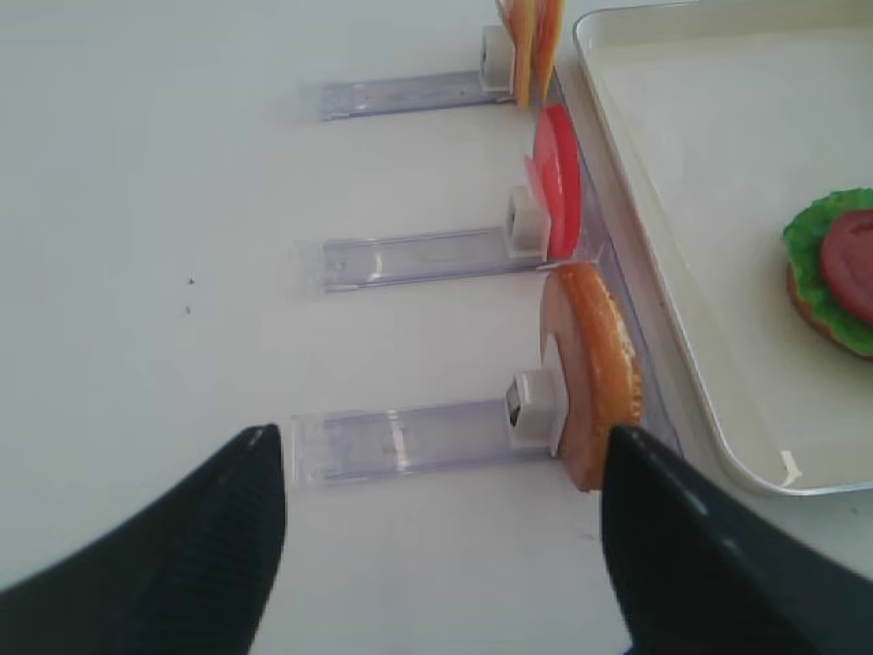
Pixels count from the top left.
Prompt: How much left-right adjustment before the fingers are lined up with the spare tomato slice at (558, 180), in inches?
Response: Right by 2.4 inches

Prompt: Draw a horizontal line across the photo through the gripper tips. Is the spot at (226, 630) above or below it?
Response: Below

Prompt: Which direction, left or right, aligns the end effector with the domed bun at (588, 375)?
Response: Right

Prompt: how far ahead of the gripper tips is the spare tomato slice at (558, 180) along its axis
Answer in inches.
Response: Roughly 9.0 inches

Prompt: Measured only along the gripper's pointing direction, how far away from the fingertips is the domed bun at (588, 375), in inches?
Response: Roughly 4.7 inches

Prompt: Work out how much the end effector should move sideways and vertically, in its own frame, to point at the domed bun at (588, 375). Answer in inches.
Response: Right by 2.2 inches, down by 1.9 inches

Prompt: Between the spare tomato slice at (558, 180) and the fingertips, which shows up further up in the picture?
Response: The spare tomato slice at (558, 180)

